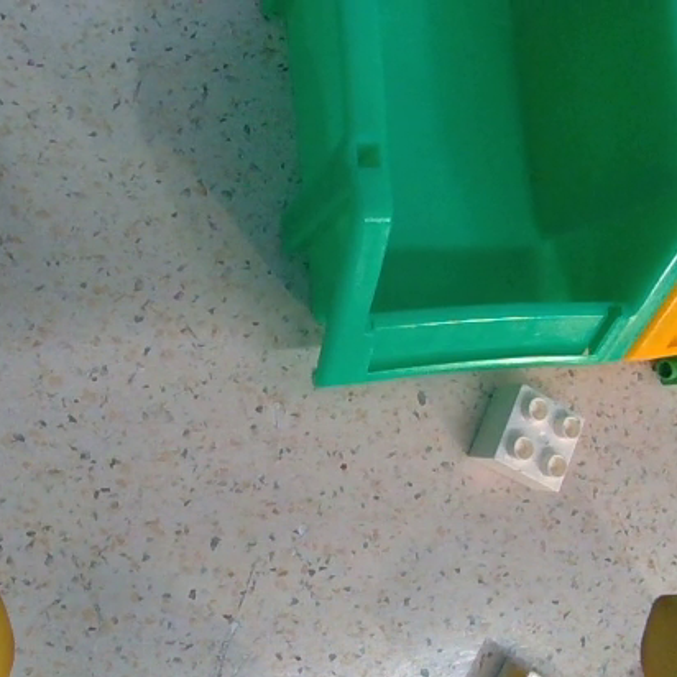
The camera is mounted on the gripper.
Input: Is my end effector aligned on the cream-white studded plastic brick at pixel 529,434 inside 0.047m? True or false?
Output: False.
Input: For the tool to point directly at the green container at pixel 503,209, does it move up or down in the camera picture?
Output: Up.
Input: What is the remaining forward travel for the fingers to reach the green container at pixel 503,209? Measure in m.
Output: 0.203m.
Input: Find the left/right offset of the green container at pixel 503,209 relative to the tips of the gripper. Measure in m.
Output: Right 0.073m.
